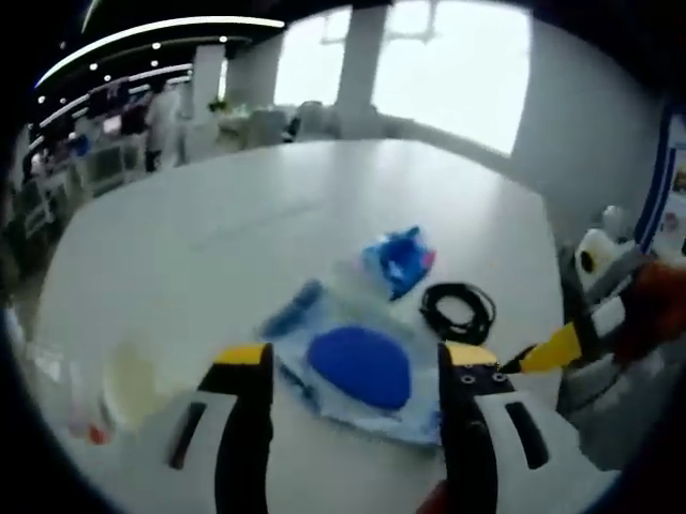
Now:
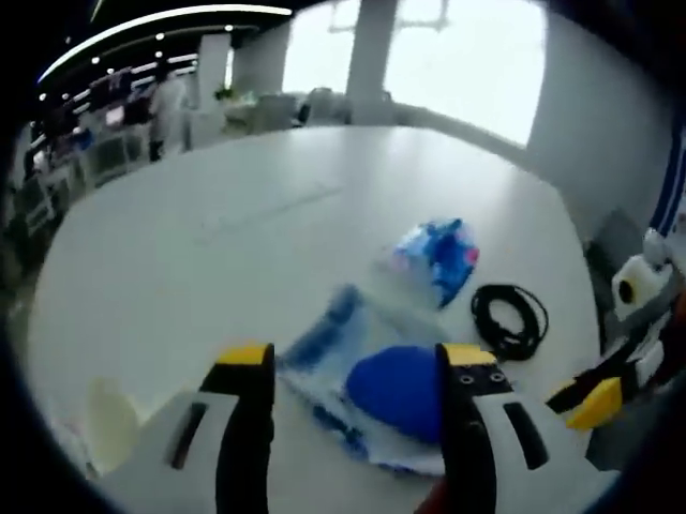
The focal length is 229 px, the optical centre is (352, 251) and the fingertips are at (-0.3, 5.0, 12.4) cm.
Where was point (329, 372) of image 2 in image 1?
[295, 343]
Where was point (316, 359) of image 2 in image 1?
[284, 333]
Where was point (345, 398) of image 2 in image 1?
[305, 363]
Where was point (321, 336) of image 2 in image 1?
[288, 317]
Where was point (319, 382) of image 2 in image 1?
[286, 350]
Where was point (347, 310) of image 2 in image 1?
[311, 298]
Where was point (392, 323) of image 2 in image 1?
[350, 311]
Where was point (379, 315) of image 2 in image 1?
[340, 304]
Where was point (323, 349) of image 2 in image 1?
[290, 326]
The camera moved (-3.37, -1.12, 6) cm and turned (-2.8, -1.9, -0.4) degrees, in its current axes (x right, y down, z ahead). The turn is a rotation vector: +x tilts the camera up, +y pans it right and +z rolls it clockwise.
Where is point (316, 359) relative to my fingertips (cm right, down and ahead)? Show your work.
In image 1: (284, 333)
Lens distortion: small
Corrected for the turn = (284, 333) rotated by (2.8, 1.9, 0.4) degrees = (293, 319)
Parallax in y = 319 - 359 = -40 px
Pixels from centre = 319 - 251 = 68 px
Depth = (focal length * move down - pixels from centre * move ahead) / parallax = (229 * (-1.12) - 68 * 6) / (-40) = (-256.48 - 408) / (-40) = -664.48 / (-40) = 16.6 cm
Right of the camera ~ -2.8 cm
Down from the camera ~ 8.6 cm
From the fingertips = (right, down, depth) - fingertips = (-2.8, 8.6, 16.6) - (-0.3, 5.0, 12.4) = (-2.5, 3.6, 4.2) cm
Would closing now pinch that exact spot? no
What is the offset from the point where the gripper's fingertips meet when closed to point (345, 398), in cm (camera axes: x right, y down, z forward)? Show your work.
In image 1: (305, 363)
Lens distortion: too large to triangulate
Depth by eye ~ 14.2 cm
Right of the camera ~ -0.5 cm
Down from the camera ~ 10.8 cm
From the fingertips = (right, down, depth) - fingertips = (-0.5, 10.8, 14.2) - (-0.3, 5.0, 12.4) = (-0.2, 5.8, 1.8) cm
Would closing now pinch that exact spot? no
